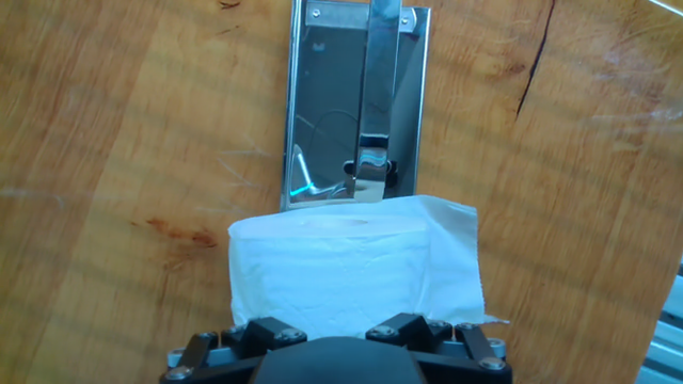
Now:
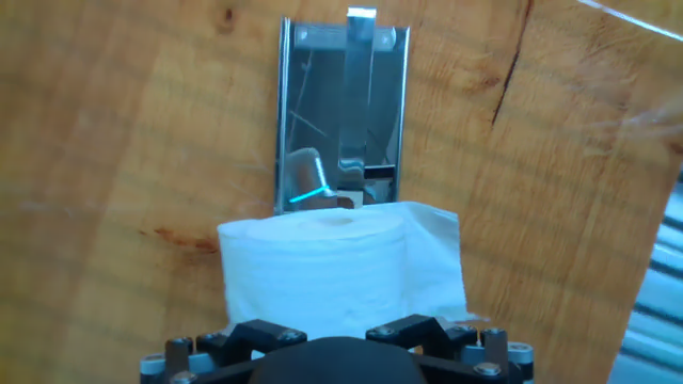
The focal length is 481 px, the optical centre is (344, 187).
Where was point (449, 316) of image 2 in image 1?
[467, 318]
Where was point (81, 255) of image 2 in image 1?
[66, 247]
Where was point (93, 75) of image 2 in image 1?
[83, 49]
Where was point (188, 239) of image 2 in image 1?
[184, 231]
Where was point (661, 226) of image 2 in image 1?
out of view
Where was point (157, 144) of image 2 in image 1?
[152, 127]
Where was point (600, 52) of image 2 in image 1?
[632, 40]
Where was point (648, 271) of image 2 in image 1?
[676, 276]
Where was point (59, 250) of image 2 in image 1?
[41, 241]
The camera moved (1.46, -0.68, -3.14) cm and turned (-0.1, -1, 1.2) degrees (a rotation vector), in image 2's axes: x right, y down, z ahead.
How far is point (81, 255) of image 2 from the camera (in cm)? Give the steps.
Same point in image 1: (66, 247)
Lens distortion: small
Without the rotation = (66, 247) rotated by (0.1, 1, -1.2) degrees = (78, 251)
Disparity in y = 251 − 255 = -4 px, too small to triangulate
Depth by eye ≈ 38.3 cm
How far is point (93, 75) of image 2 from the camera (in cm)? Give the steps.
Same point in image 1: (83, 49)
Lens distortion: small
Without the rotation = (83, 49) rotated by (0.1, 1, -1.2) degrees = (91, 55)
Disparity in y = 55 − 75 = -20 px
Pixels from centre = 55 − 187 = -132 px
Depth = (focal length × move down − pixels from centre × move ahead) / disparity = (481 × (-0.68) − (-132) × (-3.14)) / (-20) = (-327.08 − 414.48) / (-20) = -741.56 / (-20) = 37.1 cm
